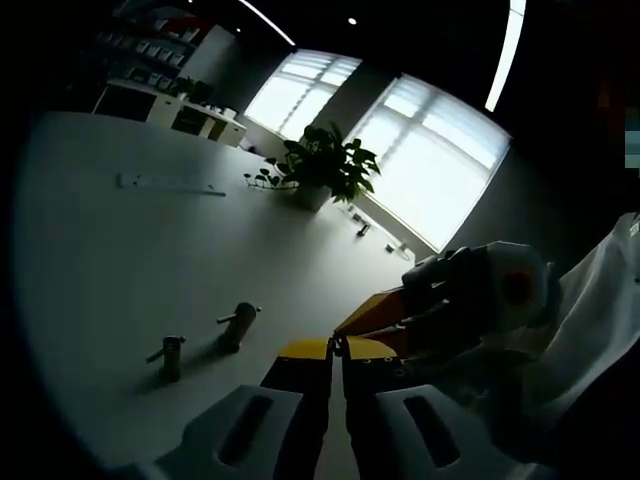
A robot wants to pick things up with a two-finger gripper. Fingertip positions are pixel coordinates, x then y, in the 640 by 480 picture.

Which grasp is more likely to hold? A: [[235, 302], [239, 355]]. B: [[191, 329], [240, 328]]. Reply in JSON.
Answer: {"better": "A", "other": "finger_hits_object"}

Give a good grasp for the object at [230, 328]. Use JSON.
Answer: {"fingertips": [[231, 304], [240, 352]]}

